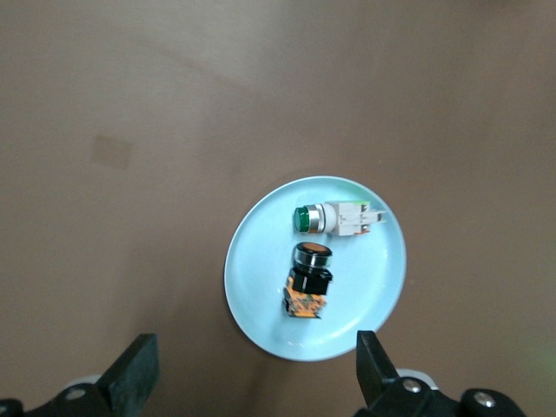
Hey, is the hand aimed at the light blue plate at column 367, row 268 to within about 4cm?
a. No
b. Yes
a.
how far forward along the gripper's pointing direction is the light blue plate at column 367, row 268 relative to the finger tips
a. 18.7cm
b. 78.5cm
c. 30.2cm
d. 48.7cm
a.
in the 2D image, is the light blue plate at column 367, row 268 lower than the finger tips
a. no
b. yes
a.
